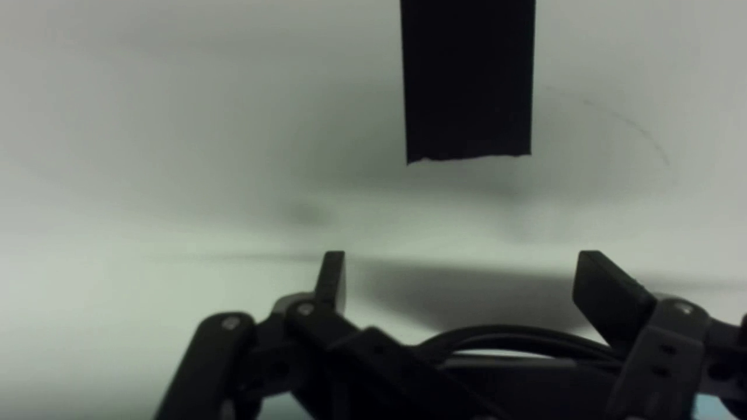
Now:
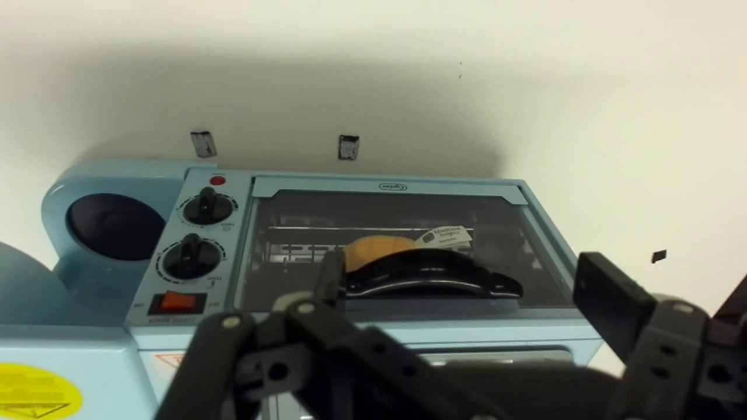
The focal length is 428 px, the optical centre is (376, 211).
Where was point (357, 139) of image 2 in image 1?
out of view
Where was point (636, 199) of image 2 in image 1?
out of view
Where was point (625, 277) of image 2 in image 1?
on the gripper
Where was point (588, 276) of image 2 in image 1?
on the gripper
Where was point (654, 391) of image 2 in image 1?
on the gripper
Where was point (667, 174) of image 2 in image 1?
out of view
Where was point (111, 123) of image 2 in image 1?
out of view
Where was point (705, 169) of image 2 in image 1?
out of view
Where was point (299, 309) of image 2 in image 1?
on the gripper
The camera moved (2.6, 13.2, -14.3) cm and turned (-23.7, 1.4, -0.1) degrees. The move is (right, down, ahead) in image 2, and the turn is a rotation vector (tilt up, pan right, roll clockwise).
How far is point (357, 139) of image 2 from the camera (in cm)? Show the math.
Same point in image 1: out of view, so can't triangulate
Depth by eye: about 41.0 cm
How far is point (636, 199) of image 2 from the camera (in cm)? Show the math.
Same point in image 1: out of view, so can't triangulate
Depth by eye: about 49.0 cm
